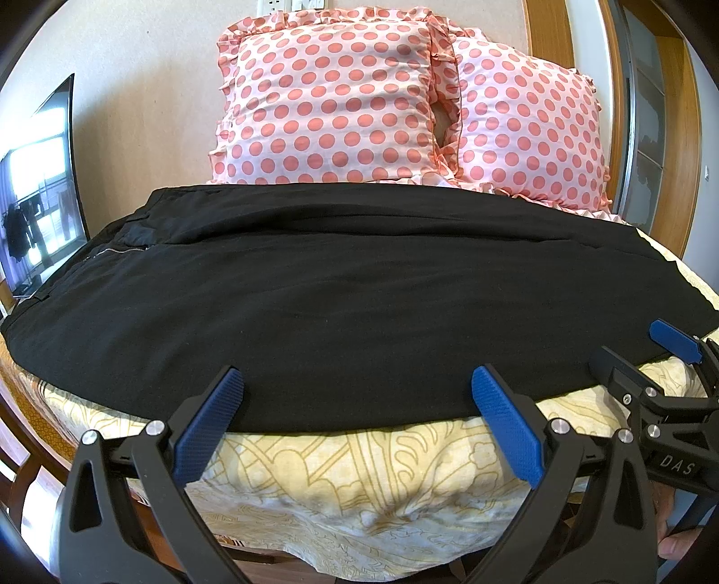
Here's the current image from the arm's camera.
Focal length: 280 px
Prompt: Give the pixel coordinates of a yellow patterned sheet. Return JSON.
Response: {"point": [360, 472]}

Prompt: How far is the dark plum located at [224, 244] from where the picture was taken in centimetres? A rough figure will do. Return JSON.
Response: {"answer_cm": null}

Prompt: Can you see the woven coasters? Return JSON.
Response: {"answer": false}

